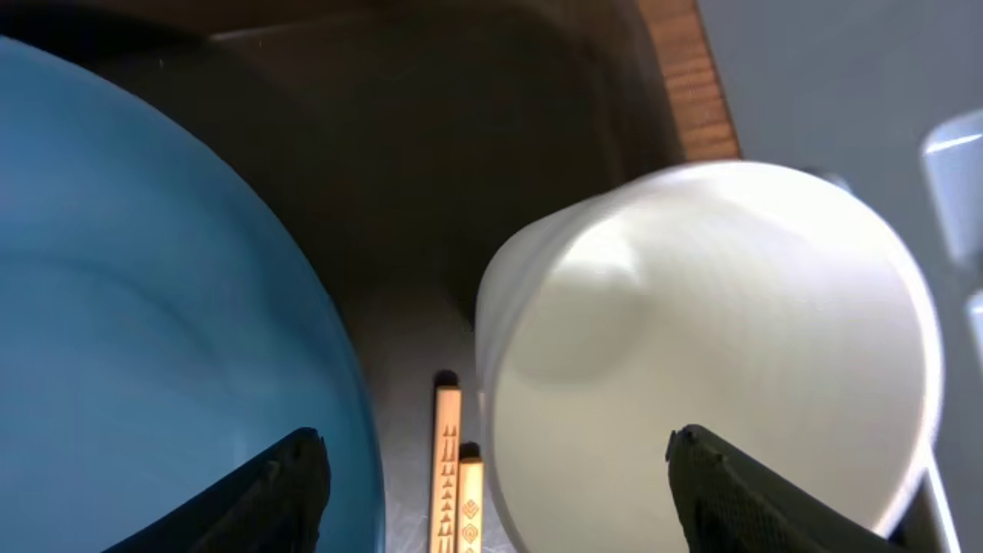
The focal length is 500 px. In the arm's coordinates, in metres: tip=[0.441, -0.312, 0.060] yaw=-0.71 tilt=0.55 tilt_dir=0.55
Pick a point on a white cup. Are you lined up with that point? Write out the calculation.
White cup: pixel (800, 315)
Going straight down, the gripper lands at: (457, 402)
Error right in the picture ≈ 0.065 m
Error up in the picture ≈ 0.027 m
Picture right, in the arm's axes = (cos(yaw), sin(yaw)) = (cos(-0.71), sin(-0.71)) = (0.758, -0.652)
Picture up, in the arm's axes = (-sin(yaw), cos(yaw)) = (0.652, 0.758)
Move = error right · picture right + error up · picture up = 0.065 · (0.758, -0.652) + 0.027 · (0.652, 0.758) = (0.067, -0.022) m
Target = tip + move = (0.441, -0.312) + (0.067, -0.022) = (0.508, -0.334) m
Length of the move = √(0.067² + (-0.022)²) = 0.071 m
Lined up (within 0.02 m)? 0.071 ≥ 0.02, so no
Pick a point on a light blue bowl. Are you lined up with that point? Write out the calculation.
Light blue bowl: pixel (175, 347)
Going straight down, the gripper lands at: (457, 402)
Error right in the picture ≈ -0.080 m
Error up in the picture ≈ 0.016 m
Picture right, in the arm's axes = (cos(yaw), sin(yaw)) = (cos(-0.71), sin(-0.71)) = (0.758, -0.652)
Picture up, in the arm's axes = (-sin(yaw), cos(yaw)) = (0.652, 0.758)
Move = error right · picture right + error up · picture up = -0.080 · (0.758, -0.652) + 0.016 · (0.652, 0.758) = (-0.050, 0.064) m
Target = tip + move = (0.441, -0.312) + (-0.050, 0.064) = (0.391, -0.248) m
Length of the move = √((-0.050)² + 0.064²) = 0.081 m
Lined up (within 0.02 m)? 0.081 ≥ 0.02, so no
